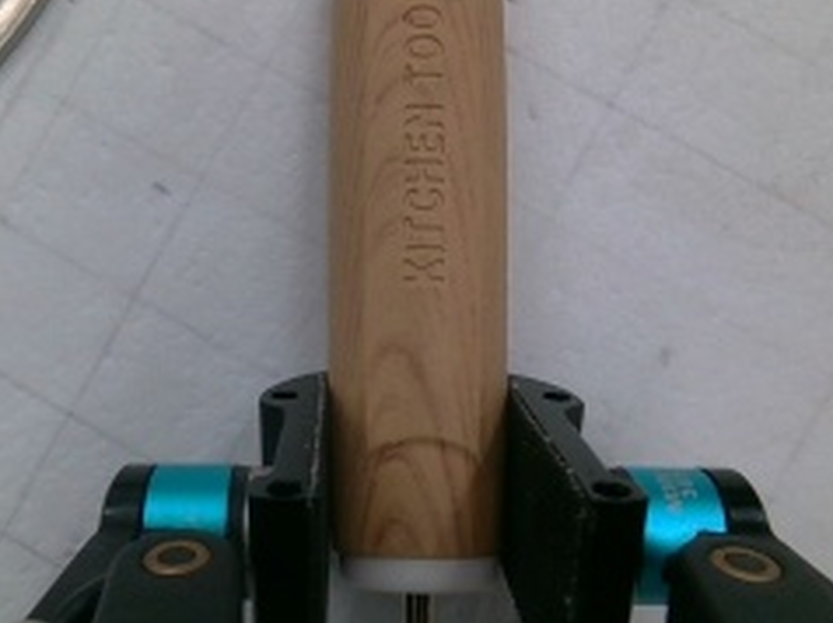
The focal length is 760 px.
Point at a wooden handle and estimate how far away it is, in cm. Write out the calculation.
Pixel: (418, 29)
Edge pixels: (330, 271), (505, 271)
Apparent size = 505 - 330 = 175 px
Real size ~ 2.0 cm
Distance = focal length * real size / apparent size = 760 * 2.0 / 175 = 8.7 cm
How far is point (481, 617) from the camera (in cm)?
10.7
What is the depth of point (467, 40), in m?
0.086
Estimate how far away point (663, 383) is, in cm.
11.0
